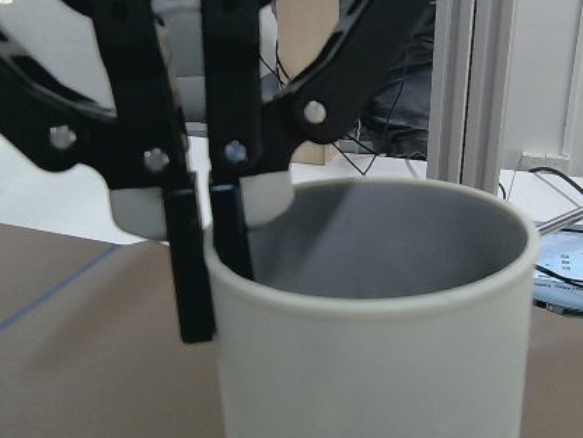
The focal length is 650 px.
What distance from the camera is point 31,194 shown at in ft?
4.002

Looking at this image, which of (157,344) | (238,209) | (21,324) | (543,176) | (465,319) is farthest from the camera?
(543,176)

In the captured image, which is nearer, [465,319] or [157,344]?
[465,319]

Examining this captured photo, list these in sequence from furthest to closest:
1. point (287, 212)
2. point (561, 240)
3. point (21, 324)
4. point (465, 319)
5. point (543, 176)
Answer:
point (543, 176)
point (561, 240)
point (21, 324)
point (287, 212)
point (465, 319)

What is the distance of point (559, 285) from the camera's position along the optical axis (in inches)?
31.17

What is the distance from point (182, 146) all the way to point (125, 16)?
0.033m

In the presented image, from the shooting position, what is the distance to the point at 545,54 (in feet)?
7.432

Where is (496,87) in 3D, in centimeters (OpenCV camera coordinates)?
(16.7, -10.7, 51.7)

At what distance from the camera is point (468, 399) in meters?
0.144

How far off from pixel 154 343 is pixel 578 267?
55.9 centimetres

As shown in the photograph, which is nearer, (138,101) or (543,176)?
(138,101)

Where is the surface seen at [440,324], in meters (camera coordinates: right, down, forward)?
(0.031, 0.022, 0.134)

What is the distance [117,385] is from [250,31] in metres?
0.461

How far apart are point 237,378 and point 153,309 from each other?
505mm

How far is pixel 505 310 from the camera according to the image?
143 millimetres

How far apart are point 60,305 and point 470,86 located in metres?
0.443

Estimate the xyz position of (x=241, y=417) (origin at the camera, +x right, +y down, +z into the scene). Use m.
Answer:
(-0.012, 0.049, 0.162)

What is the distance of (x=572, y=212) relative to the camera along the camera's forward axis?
91.5cm

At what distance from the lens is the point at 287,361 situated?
14.3cm

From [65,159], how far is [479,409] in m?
0.111

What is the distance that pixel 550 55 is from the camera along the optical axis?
7.422 ft

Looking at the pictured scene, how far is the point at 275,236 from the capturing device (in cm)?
20.6

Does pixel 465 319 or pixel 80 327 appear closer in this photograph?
pixel 465 319
